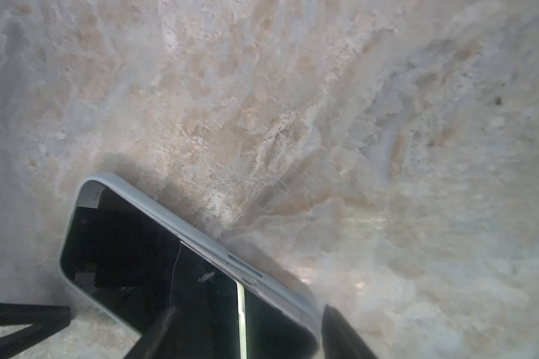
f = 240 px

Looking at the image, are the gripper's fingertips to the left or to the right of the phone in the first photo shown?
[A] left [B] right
B
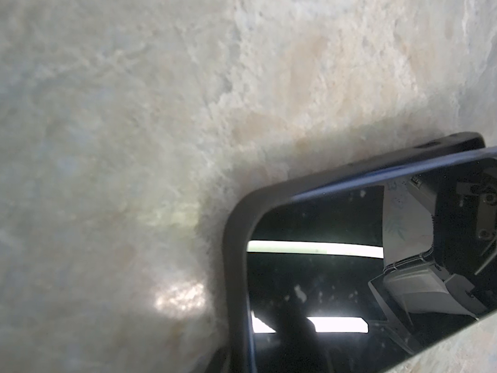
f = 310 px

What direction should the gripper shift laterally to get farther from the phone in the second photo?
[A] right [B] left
B
